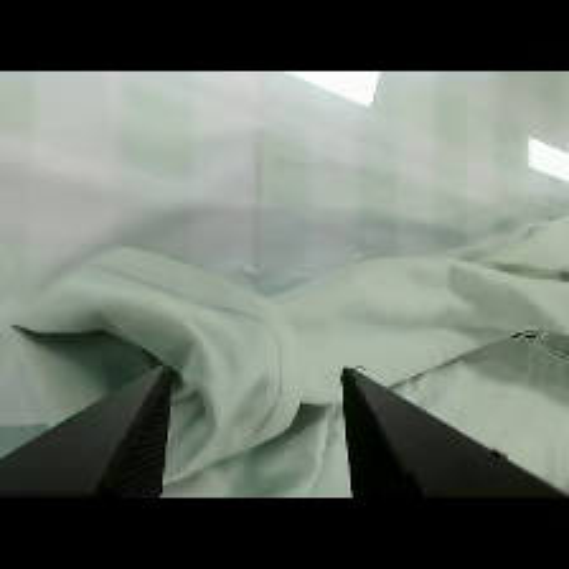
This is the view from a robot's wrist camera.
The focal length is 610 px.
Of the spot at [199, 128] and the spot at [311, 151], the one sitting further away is the spot at [311, 151].
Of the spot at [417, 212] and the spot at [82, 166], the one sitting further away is the spot at [417, 212].
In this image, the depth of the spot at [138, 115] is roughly 289 mm.
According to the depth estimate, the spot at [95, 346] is 265 mm from the camera.
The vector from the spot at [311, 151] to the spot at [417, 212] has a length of 101 mm.
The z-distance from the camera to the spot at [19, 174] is 254 mm.
